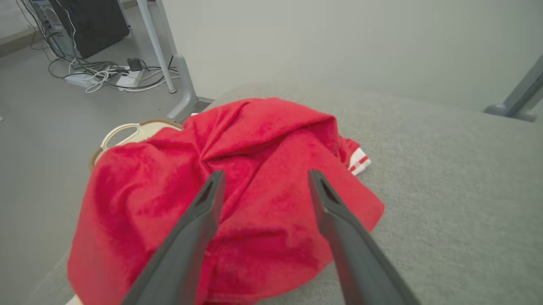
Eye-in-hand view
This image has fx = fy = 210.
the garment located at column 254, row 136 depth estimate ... 13.6 cm
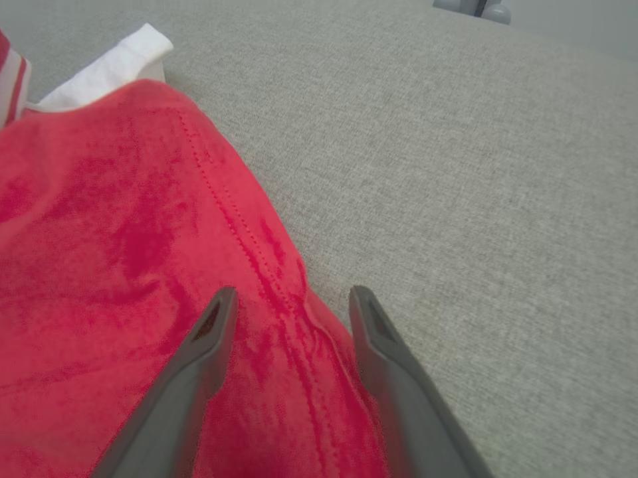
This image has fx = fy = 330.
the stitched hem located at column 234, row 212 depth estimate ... 12.5 cm
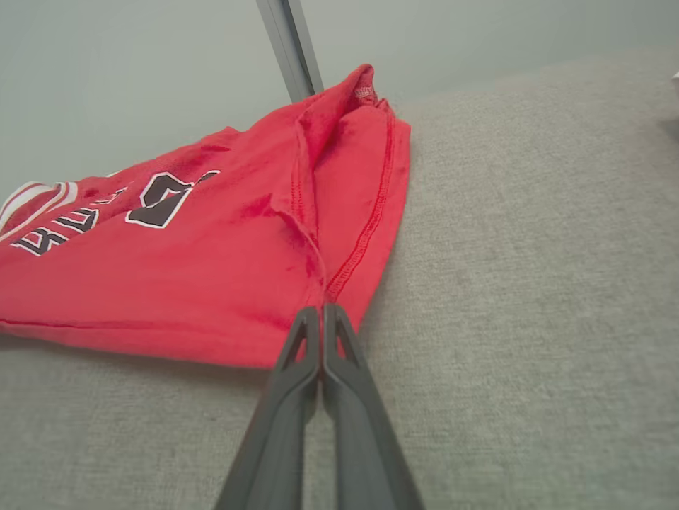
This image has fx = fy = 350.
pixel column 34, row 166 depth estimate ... 76.6 cm
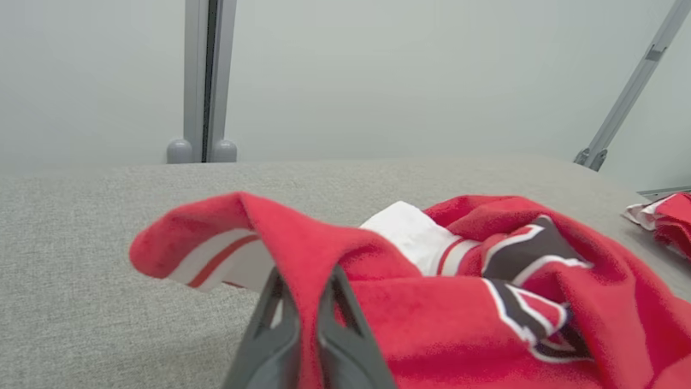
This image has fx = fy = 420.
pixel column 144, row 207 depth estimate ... 27.7 cm
